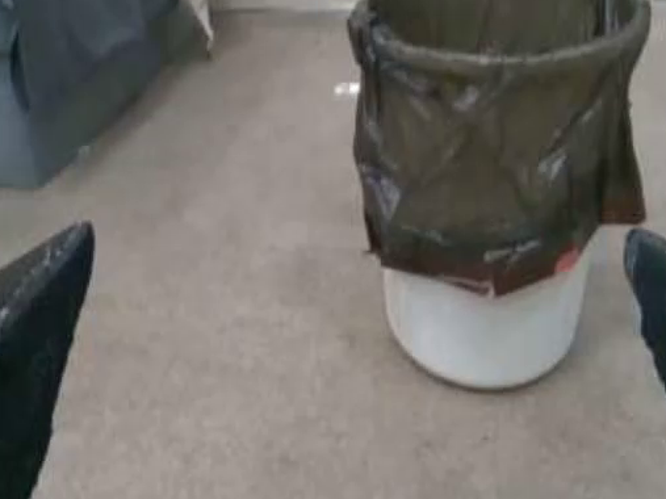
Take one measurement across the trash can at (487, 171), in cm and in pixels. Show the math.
Real size ≈ 23.9 cm
Opposite edges: (359, 171), (639, 171)
Size in pixels = 639 − 359 = 280 px
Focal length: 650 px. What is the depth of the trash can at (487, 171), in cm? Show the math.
Distance from the camera = focal length × real size / size in pixels = 650 × 23.9 / 280 = 55.5 cm
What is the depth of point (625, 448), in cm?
52.3
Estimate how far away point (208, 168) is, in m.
0.975
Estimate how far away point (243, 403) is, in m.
0.603
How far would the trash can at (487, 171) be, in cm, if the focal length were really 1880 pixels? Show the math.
Distance from the camera = focal length × real size / size in pixels = 1880 × 23.9 / 280 = 160.5 cm
